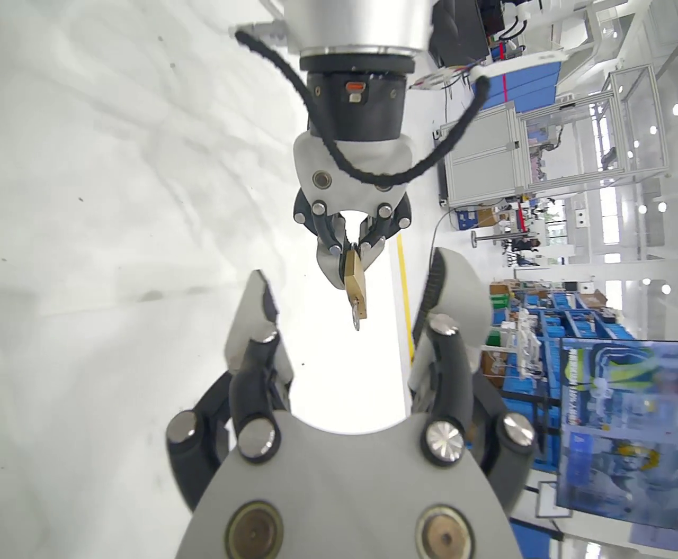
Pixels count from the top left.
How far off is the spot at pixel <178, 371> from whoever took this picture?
Roughly 0.201 metres

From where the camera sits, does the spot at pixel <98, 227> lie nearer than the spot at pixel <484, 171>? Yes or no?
Yes

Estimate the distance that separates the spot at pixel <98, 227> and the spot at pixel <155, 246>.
Roughly 0.039 metres

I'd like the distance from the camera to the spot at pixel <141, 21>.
Roughly 0.187 metres

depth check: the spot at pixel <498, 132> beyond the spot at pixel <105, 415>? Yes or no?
Yes

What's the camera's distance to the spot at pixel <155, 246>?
Roughly 0.195 metres

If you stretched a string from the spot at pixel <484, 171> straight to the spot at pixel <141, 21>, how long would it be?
Roughly 3.271 metres

